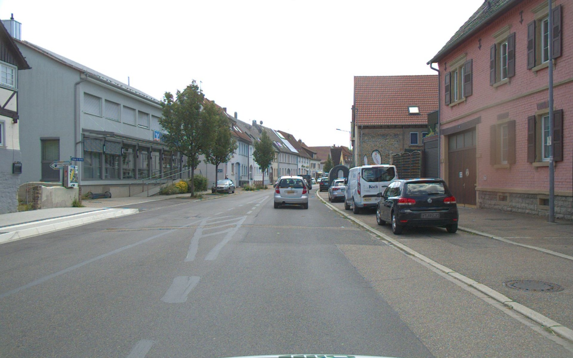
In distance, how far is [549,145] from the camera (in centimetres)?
1447

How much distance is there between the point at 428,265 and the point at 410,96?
50.0m

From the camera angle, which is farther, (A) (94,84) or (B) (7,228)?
(A) (94,84)

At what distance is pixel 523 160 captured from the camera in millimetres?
17366

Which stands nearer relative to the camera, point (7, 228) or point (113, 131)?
point (7, 228)

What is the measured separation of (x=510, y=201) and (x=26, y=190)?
24.0 metres

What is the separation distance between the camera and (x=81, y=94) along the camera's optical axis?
3213cm

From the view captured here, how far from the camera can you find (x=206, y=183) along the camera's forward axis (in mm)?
52223

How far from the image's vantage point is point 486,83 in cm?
2029

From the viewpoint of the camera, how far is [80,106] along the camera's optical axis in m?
32.1

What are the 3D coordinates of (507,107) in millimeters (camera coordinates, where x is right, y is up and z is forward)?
(8314, 2515, 18557)

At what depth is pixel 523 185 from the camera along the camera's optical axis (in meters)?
17.4

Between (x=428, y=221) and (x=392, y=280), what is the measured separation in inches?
227

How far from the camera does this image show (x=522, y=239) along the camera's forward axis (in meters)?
11.3

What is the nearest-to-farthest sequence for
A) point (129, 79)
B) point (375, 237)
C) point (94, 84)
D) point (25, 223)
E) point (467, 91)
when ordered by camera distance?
point (375, 237) < point (25, 223) < point (467, 91) < point (94, 84) < point (129, 79)

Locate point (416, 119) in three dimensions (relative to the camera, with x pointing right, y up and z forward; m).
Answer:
(14.04, 6.02, 53.88)

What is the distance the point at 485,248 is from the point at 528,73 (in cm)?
925

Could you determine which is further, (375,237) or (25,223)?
(25,223)

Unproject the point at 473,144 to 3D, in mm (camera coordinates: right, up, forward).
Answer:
(8399, 1382, 22196)

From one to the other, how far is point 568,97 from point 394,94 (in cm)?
4260

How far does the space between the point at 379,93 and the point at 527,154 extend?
4087cm

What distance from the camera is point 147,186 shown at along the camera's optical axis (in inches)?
1710

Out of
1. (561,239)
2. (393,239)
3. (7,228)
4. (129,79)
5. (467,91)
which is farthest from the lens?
(129,79)
